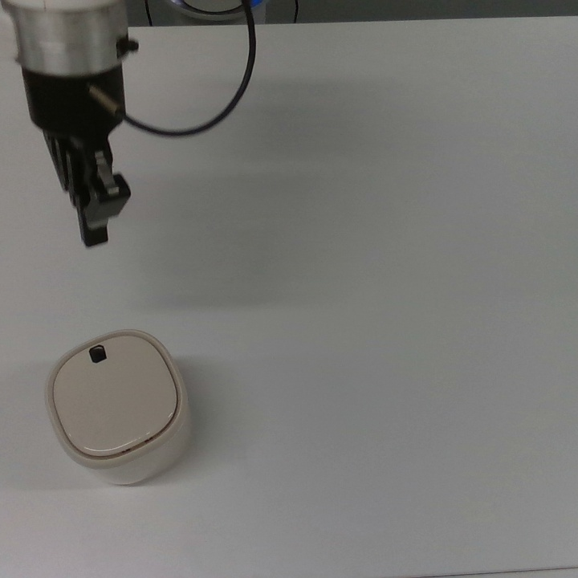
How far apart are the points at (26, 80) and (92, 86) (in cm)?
5.0
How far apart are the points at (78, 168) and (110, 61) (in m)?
0.101
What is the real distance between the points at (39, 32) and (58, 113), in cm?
6.4
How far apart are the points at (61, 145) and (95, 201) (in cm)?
6.0
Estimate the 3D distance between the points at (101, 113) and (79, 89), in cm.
2.7
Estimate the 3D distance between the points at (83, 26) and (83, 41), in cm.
1.0
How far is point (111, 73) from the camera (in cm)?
54.0
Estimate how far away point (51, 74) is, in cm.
53.9
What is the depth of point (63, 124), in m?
0.540
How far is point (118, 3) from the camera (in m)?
0.503
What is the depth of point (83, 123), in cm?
54.2
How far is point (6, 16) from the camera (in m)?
0.491
